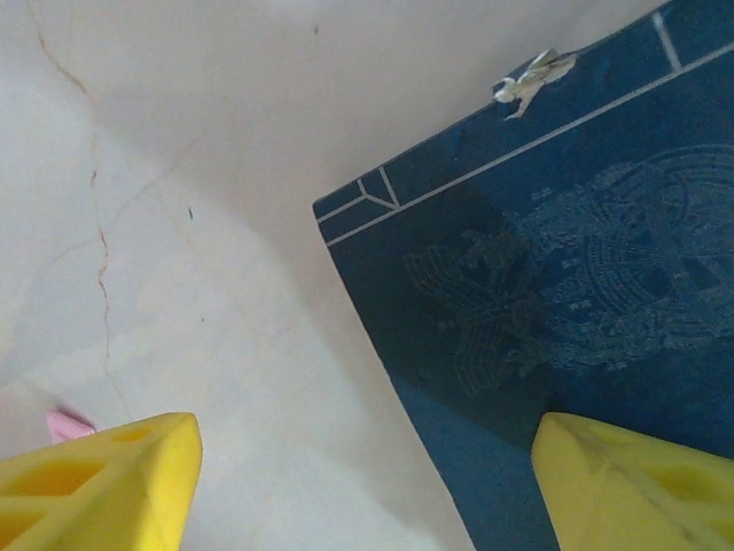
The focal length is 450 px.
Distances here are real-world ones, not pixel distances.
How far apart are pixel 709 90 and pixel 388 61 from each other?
0.184ft

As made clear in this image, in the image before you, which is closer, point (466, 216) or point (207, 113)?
point (466, 216)

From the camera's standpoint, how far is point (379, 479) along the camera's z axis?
0.408 ft

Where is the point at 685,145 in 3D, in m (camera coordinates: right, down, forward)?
(0.049, -0.020, 0.068)

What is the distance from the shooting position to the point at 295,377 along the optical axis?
0.418 ft

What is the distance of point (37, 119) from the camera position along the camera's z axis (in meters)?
0.149

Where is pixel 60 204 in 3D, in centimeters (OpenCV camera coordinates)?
(-10.5, -2.4, 15.5)

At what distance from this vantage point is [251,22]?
10.4 cm

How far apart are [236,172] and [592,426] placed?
0.099m

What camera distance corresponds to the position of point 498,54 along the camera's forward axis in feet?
0.275

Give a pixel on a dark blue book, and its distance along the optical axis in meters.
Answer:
[551, 299], 0.082 meters

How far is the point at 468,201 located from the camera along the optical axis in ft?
0.274

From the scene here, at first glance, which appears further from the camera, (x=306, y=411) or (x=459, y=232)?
(x=306, y=411)

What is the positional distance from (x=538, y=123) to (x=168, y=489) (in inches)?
3.58

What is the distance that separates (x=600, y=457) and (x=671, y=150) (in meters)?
0.050

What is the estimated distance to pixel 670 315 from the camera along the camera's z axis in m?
0.075

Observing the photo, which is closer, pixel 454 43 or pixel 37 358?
pixel 454 43

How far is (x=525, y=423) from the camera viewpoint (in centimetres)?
9.2
